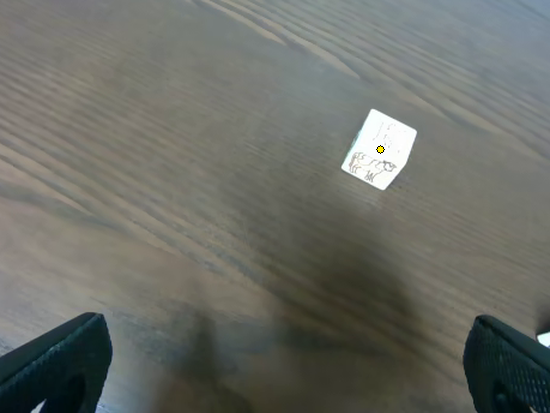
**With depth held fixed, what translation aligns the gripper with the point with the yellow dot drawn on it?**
right by 54 mm; up by 0 mm

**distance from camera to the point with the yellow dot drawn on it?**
217 mm

